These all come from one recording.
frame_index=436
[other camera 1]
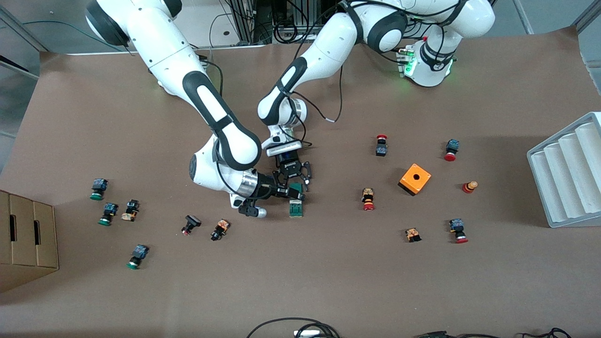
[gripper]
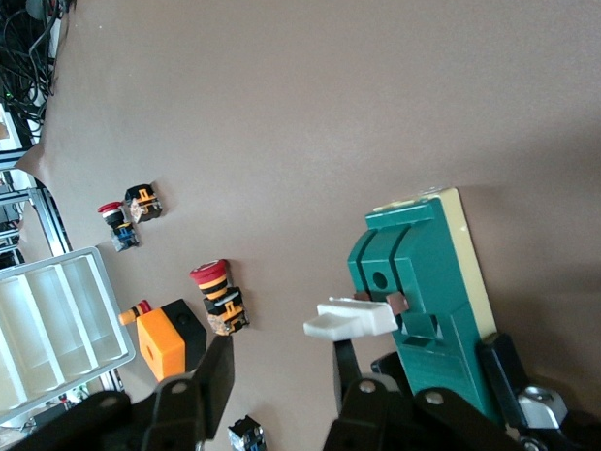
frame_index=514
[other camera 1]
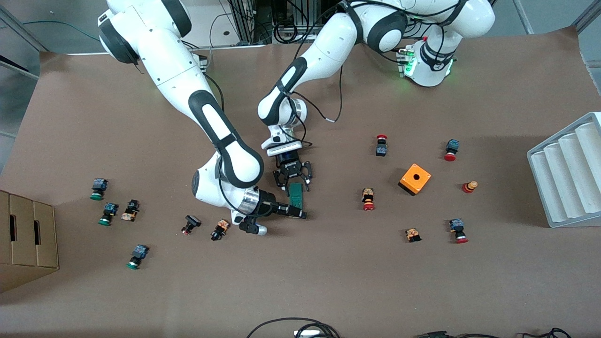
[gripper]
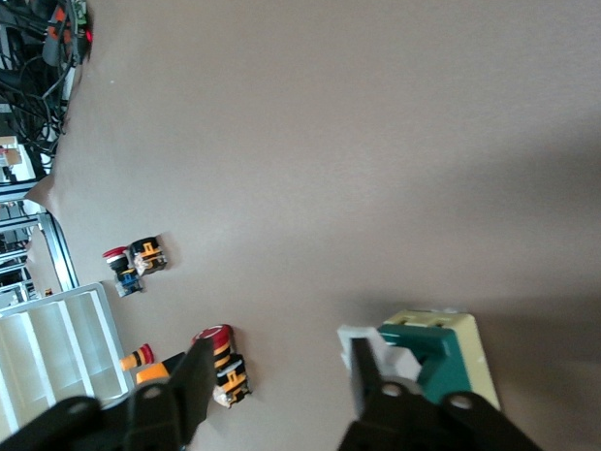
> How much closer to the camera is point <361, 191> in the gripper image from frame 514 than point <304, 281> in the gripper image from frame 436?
95 mm.
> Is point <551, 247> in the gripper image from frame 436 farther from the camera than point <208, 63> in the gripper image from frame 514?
No.
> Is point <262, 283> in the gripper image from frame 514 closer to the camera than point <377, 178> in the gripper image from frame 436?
No.
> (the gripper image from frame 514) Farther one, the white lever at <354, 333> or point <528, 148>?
The white lever at <354, 333>.
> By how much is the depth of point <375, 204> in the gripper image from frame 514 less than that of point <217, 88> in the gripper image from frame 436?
116 mm.
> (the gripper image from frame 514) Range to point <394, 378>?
Approx. 125 mm.
